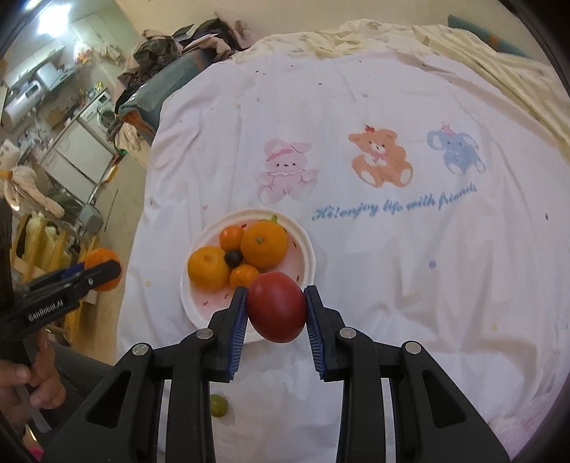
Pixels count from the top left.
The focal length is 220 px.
Relative to the camera, the spot at pixel <243, 183> sits at a depth of 14.9 in.
The spot at pixel <370, 157> and the spot at pixel <392, 339> differ in depth, and the closer of them is the spot at pixel <392, 339>.
From where the picture was taken, the spot at pixel <290, 370> is about 8.8 in away.
